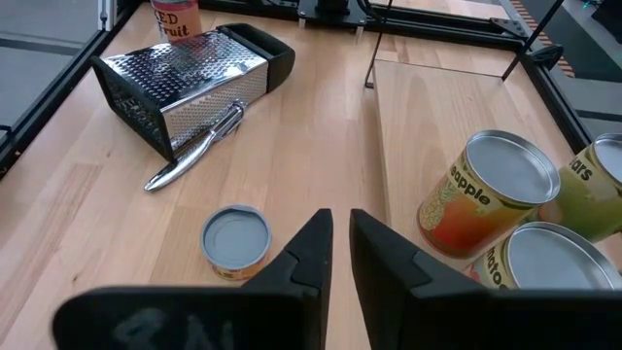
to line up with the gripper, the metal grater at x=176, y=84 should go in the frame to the right.
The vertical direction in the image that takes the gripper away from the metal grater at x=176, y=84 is down.
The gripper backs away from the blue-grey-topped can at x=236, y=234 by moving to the right.
